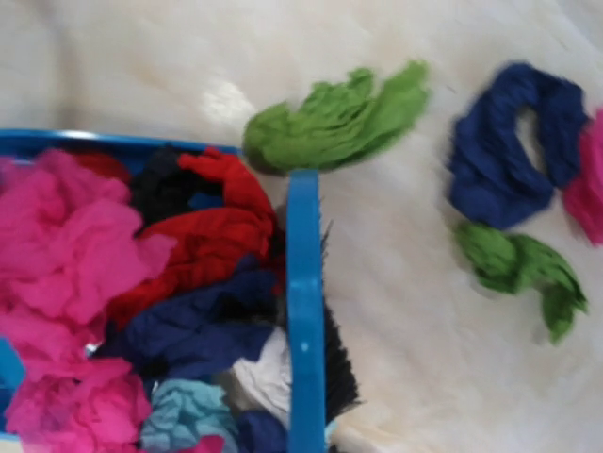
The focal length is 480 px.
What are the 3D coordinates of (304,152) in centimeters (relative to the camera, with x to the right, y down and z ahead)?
(0.3, -2.8, 18.0)

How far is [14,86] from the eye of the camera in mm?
175

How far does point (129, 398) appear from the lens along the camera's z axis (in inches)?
5.86

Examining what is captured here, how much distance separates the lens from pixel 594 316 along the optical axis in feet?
0.728

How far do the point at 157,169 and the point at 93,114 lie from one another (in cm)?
4.6

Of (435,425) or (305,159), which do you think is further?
(435,425)

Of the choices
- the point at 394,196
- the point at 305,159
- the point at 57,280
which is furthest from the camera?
the point at 394,196

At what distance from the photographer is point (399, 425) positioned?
206 mm

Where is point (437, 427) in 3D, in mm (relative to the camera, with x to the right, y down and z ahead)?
(65, 93, 209)

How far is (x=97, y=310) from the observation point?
0.449 ft

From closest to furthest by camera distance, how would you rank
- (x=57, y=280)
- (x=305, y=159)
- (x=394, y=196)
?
(x=57, y=280) < (x=305, y=159) < (x=394, y=196)

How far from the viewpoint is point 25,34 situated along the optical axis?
0.575ft

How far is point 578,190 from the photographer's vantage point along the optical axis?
0.677ft

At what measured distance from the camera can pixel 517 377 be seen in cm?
21.5

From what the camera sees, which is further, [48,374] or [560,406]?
[560,406]

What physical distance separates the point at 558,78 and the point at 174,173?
0.581ft

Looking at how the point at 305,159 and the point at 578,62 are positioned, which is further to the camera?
the point at 578,62

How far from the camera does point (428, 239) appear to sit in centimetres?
20.5

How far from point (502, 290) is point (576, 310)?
0.058 meters

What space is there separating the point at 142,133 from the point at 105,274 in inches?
2.79

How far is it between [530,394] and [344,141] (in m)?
0.155

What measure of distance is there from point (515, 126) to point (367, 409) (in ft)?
0.455

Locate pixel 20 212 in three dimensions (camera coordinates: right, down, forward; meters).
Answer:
(-0.085, -0.004, 0.135)
